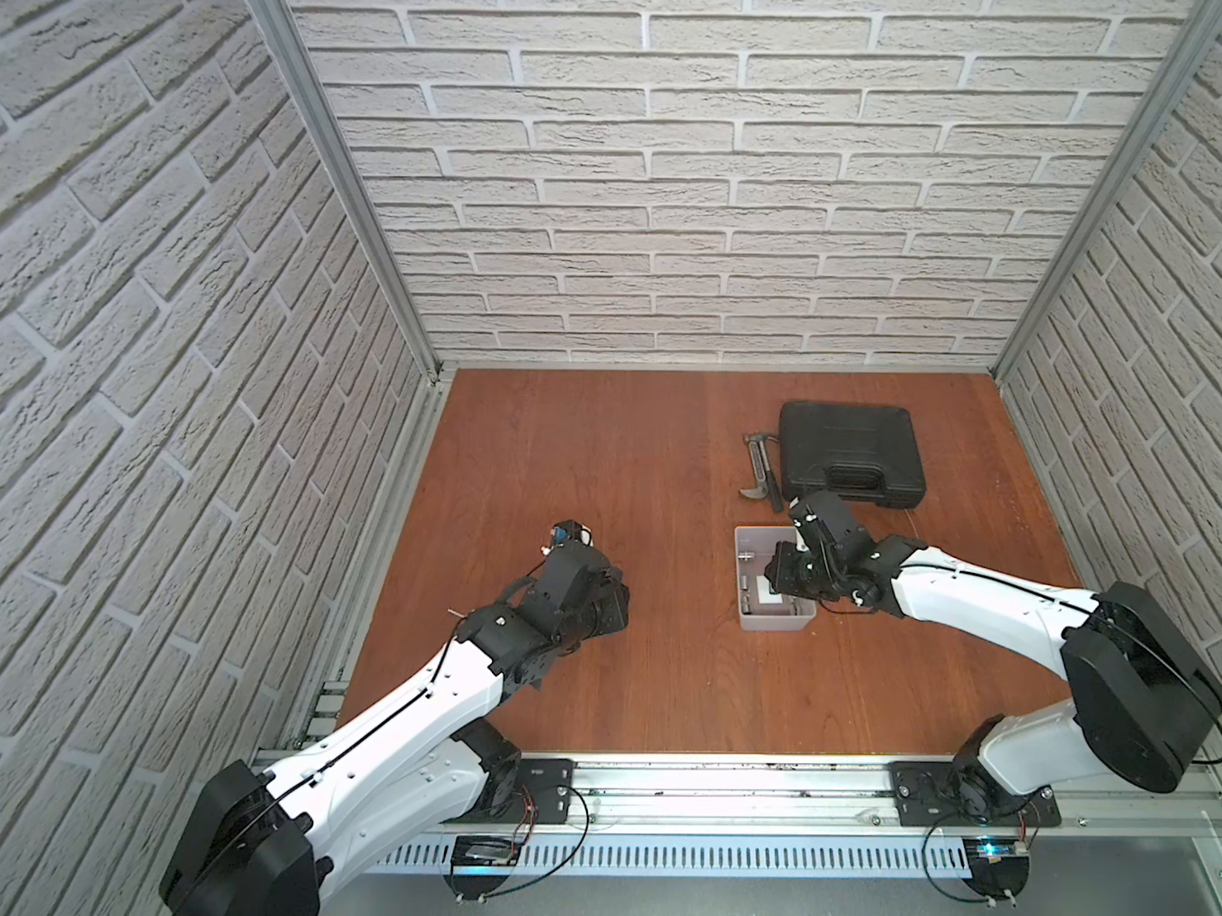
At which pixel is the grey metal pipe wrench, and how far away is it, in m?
(767, 488), 1.038 m
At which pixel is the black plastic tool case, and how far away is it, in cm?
(830, 451), 103.8 cm
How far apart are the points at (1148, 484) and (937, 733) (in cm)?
47.8
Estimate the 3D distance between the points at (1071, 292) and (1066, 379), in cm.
15.3
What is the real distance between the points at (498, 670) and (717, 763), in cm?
38.8
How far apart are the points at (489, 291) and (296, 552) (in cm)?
54.7
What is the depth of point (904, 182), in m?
0.96
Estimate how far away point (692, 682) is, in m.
0.85
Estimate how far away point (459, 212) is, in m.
1.01
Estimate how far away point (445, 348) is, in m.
1.24
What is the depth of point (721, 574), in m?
0.95
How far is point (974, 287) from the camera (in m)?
1.12
